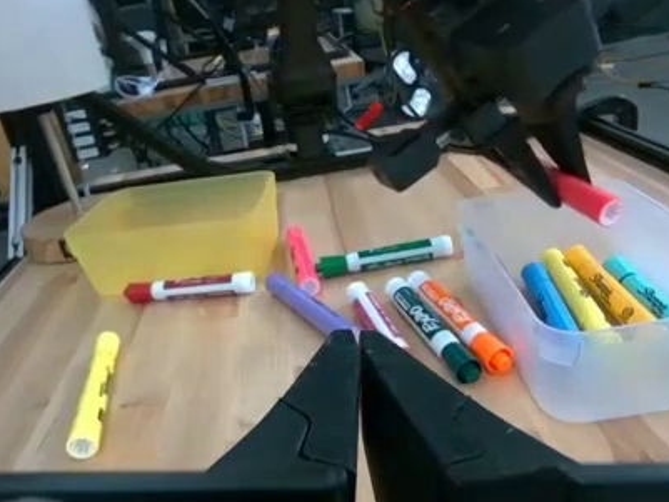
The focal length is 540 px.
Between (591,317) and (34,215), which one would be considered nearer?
(591,317)

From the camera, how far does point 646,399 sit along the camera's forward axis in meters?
0.285

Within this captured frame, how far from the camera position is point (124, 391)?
14.75 inches

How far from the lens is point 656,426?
28.5 centimetres

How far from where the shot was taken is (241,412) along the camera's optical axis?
0.338 metres

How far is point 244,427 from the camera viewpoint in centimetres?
32.5

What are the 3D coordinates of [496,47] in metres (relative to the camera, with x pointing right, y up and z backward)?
(0.079, 0.099, -0.271)

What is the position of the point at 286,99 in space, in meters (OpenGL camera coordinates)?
(-0.062, 0.192, -0.697)

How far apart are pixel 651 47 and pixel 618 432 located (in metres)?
5.727

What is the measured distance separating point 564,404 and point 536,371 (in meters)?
0.022

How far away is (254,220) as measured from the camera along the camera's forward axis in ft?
1.578

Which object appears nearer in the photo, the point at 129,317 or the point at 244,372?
the point at 244,372

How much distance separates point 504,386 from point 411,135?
0.158 meters

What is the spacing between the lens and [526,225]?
431 millimetres

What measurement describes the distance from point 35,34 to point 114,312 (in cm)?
29.3

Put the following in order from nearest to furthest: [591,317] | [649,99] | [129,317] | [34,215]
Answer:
[591,317] < [129,317] < [34,215] < [649,99]

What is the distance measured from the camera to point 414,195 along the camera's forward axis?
635 mm

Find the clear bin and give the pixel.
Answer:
(651, 327)
